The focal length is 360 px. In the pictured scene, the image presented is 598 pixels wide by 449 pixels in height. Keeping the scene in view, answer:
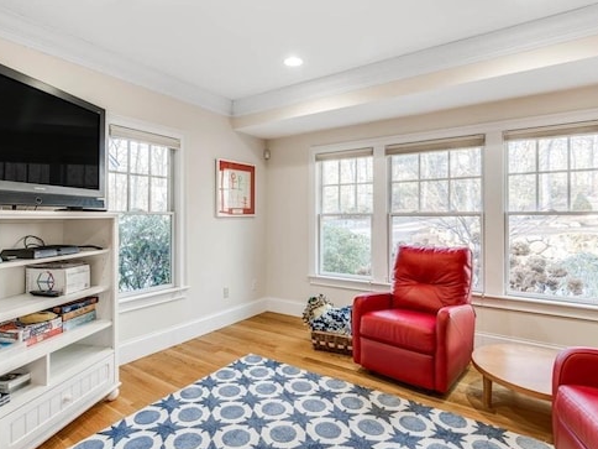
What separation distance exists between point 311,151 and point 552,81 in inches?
91.6

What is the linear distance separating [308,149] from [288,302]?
1910mm

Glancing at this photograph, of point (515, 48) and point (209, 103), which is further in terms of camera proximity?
point (209, 103)

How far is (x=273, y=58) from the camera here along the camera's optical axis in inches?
116

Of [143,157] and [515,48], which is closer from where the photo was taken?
[515,48]

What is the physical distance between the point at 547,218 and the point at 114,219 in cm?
346

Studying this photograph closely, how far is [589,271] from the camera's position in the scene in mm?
3007

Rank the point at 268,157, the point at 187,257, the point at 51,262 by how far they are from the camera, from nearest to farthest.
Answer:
the point at 51,262
the point at 187,257
the point at 268,157

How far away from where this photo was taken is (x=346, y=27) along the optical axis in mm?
2495

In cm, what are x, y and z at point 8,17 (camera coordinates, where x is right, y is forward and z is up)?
(-186, 217, 132)

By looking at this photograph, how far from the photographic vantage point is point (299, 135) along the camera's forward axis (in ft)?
14.3

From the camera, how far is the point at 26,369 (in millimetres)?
1925

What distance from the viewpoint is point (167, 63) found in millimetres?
2994

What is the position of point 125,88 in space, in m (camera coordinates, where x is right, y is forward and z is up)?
(-1.47, 2.93, 1.15)

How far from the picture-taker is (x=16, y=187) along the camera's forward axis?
6.13ft

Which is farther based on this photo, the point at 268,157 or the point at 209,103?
the point at 268,157

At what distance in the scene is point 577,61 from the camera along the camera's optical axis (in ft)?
7.92

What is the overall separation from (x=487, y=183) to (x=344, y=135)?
1548mm

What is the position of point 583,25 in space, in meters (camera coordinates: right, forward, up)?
(1.80, 2.35, 1.26)

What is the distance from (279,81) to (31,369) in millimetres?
2974

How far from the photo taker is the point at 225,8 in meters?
2.21

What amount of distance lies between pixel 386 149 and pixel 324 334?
6.57 feet

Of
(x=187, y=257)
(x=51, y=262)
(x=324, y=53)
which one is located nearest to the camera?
(x=51, y=262)
